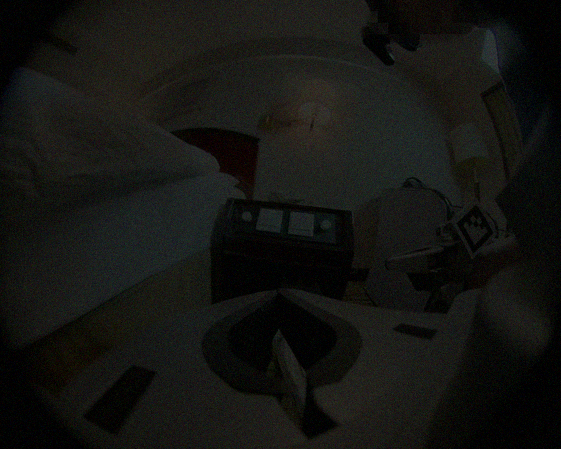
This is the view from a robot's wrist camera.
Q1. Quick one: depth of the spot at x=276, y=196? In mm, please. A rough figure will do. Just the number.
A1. 544

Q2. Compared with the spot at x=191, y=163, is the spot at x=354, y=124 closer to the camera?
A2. no

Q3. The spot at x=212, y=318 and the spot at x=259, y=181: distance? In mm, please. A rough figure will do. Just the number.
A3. 979

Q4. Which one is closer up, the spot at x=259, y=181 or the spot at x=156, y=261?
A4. spot at x=156, y=261

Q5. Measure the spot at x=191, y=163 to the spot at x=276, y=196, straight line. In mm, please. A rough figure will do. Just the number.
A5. 335

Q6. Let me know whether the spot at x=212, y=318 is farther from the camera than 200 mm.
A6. no

